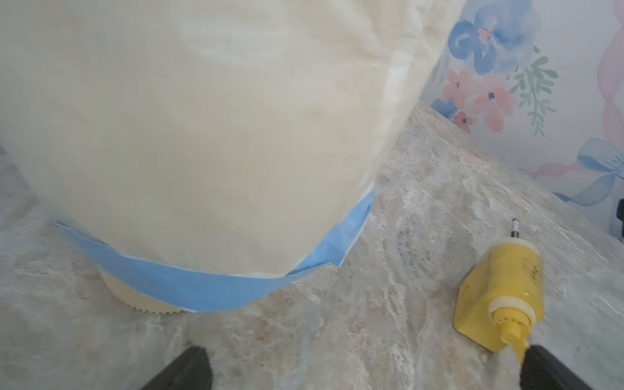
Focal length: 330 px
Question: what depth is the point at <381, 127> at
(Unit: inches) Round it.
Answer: Roughly 7 in

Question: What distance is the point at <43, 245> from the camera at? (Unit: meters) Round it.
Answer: Roughly 0.30 m

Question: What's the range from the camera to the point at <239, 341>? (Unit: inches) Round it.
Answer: Roughly 11 in

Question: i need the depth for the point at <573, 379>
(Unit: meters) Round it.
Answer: Roughly 0.07 m

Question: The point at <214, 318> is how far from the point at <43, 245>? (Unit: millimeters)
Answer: Roughly 144 mm

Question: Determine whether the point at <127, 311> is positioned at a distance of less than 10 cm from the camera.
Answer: No

